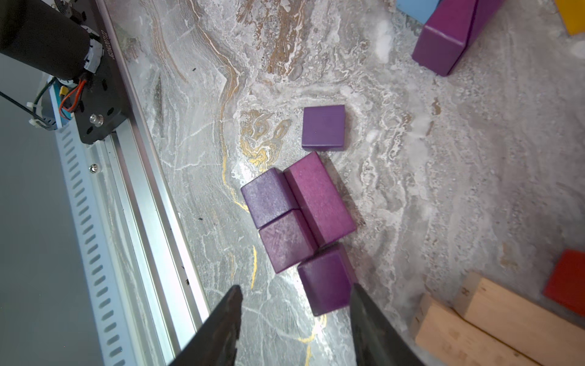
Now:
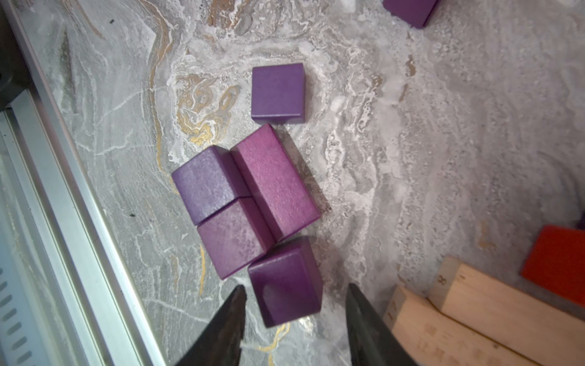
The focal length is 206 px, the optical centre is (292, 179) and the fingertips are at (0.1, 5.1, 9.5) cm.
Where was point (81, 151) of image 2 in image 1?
[164, 166]
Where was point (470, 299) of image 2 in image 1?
[491, 310]
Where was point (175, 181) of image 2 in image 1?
[243, 193]
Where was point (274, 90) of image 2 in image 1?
[320, 125]
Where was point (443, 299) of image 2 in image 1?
[466, 307]
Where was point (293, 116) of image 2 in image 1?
[335, 146]
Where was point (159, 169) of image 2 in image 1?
[224, 183]
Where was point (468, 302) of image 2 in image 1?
[489, 312]
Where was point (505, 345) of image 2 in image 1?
[525, 354]
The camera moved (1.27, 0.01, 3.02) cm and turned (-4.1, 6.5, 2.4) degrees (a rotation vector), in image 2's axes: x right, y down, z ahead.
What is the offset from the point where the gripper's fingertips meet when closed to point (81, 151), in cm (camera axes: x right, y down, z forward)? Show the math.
Same point in image 1: (164, 166)
Lens distortion: small
Corrected for the turn = (164, 166) rotated by (4.1, -6.5, -2.4) degrees = (127, 156)
Disparity in x = 127 − 81 = 46 px
Pixels from centre = 127 − 292 = -165 px
Depth = (focal length × move right − pixels from centre × move ahead) ÷ disparity = (206 × 1.27 − (-165) × 3.02) ÷ 46 = (261.62 − (-498.3)) ÷ 46 = 759.92 ÷ 46 = 16.5 cm
Right of the camera ≈ -17.0 cm
Down from the camera ≈ -2.1 cm
From the fingertips = (right, down, depth) − fingertips = (-17.0, -2.1, 16.5) − (0.1, 5.1, 9.5) = (-17.1, -7.2, 7.0) cm
Between the fingers? no
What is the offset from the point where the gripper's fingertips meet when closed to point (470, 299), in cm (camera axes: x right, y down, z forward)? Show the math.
Same point in image 1: (491, 310)
Lens distortion: small
Corrected for the turn = (491, 310) rotated by (4.1, -6.5, -2.4) degrees = (448, 273)
Disparity in y = 273 − 299 = -26 px
Pixels from centre = 273 − 179 = 94 px
Depth = (focal length × move down − pixels from centre × move ahead) ÷ disparity = (206 × 0.01 − 94 × 3.02) ÷ (-26) = (2.06 − 283.88) ÷ (-26) = -281.82 ÷ (-26) = 10.8 cm
Right of the camera ≈ 9.3 cm
Down from the camera ≈ 5.9 cm
From the fingertips = (right, down, depth) − fingertips = (9.3, 5.9, 10.8) − (0.1, 5.1, 9.5) = (9.2, 0.8, 1.3) cm
Between the fingers? no
